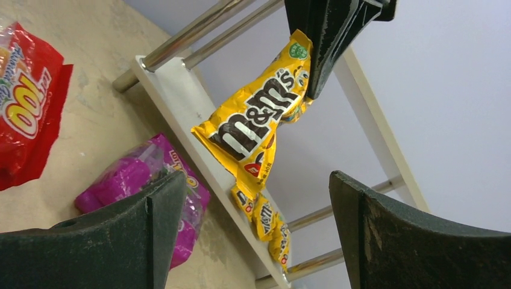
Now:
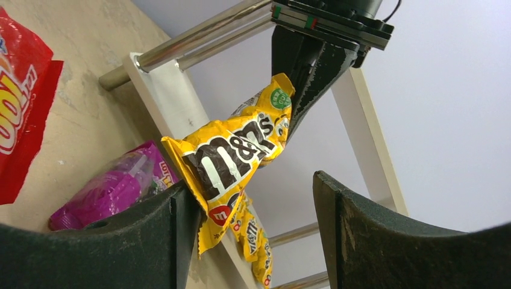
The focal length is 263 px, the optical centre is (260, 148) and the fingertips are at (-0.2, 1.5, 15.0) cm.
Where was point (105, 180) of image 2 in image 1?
[118, 164]
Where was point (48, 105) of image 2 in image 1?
[62, 100]
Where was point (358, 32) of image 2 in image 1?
out of view
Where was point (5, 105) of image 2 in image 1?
[26, 99]
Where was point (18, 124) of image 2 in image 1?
[38, 116]
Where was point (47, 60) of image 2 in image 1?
[59, 64]
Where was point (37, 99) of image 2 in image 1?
[53, 96]
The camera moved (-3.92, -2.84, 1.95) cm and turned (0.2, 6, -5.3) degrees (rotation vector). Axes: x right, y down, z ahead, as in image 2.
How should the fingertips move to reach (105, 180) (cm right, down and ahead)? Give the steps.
Same point in image 1: (118, 164)
Lens distortion: small
Without the rotation = (118, 164) rotated by (-0.2, -6, 5.3) degrees = (79, 151)
Parallax in y = 151 − 180 = -29 px
Pixels from centre = 151 − 148 = 3 px
Depth = (focal length × move down − pixels from centre × move ahead) / parallax = (263 × (-2.84) − 3 × 1.95) / (-29) = (-746.92 − 5.85) / (-29) = -752.77 / (-29) = 26.0 cm
Right of the camera ≈ -15.5 cm
Down from the camera ≈ 3.2 cm
Offset = (right, down, depth) − fingertips = (-15.5, 3.2, 26.0) − (-0.2, 1.5, 15.0) = (-15.3, 1.7, 11.0) cm
Between the fingers? no
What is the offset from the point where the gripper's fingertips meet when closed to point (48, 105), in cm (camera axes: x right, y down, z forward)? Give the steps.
Same point in image 1: (62, 100)
Lens distortion: small
Without the rotation = (62, 100) rotated by (-0.2, -6, 5.3) degrees = (21, 76)
Parallax in y = 76 − 105 = -29 px
Pixels from centre = 76 − 148 = -72 px
Depth = (focal length × move down − pixels from centre × move ahead) / parallax = (263 × (-2.84) − (-72) × 1.95) / (-29) = (-746.92 − (-140.4)) / (-29) = -606.52 / (-29) = 20.9 cm
Right of the camera ≈ -17.1 cm
Down from the camera ≈ -3.5 cm
Offset = (right, down, depth) − fingertips = (-17.1, -3.5, 20.9) − (-0.2, 1.5, 15.0) = (-16.9, -5.0, 5.9) cm
Between the fingers? no
